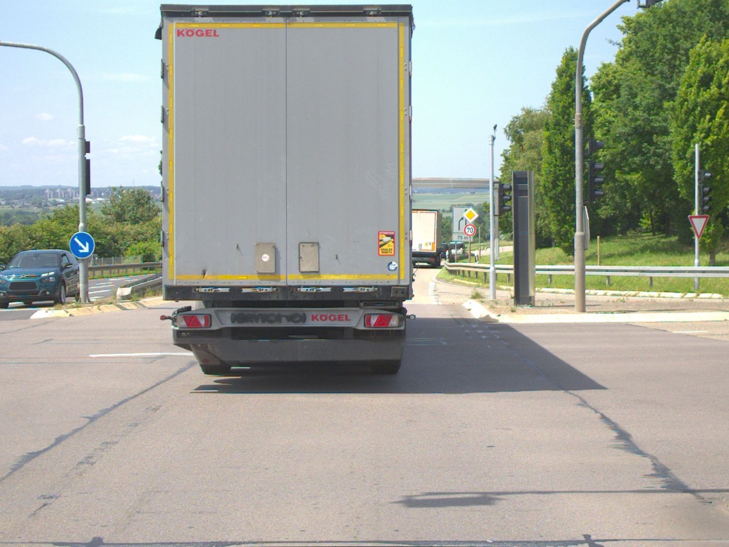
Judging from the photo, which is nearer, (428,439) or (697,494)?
(697,494)

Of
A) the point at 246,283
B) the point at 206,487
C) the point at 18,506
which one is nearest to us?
the point at 18,506

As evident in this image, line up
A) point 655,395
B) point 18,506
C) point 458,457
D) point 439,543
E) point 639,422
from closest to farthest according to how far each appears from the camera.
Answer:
point 439,543
point 18,506
point 458,457
point 639,422
point 655,395

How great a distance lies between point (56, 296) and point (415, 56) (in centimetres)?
2644

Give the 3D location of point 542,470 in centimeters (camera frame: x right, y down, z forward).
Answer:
(123, 135, 1080)

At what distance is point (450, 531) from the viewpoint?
8416mm

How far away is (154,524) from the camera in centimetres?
867

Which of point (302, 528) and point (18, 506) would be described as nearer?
point (302, 528)

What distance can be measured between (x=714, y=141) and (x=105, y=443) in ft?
140

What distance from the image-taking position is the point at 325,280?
50.6ft

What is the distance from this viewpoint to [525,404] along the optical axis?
15494 millimetres

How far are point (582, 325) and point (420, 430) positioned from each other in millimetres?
18213

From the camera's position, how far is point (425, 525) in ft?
28.2

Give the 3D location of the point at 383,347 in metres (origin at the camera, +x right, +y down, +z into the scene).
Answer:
(0.19, 0.73, 15.57)

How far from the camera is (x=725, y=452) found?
1183cm

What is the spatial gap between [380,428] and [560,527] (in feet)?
16.1

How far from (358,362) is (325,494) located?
835 cm

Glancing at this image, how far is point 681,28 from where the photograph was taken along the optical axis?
67122mm

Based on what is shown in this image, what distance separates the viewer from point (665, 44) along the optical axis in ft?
226

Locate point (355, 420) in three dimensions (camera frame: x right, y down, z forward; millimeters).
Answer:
(-82, 1304, 13986)

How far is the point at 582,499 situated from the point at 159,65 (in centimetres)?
742

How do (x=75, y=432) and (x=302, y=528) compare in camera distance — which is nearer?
(x=302, y=528)

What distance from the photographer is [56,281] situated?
40.3 meters
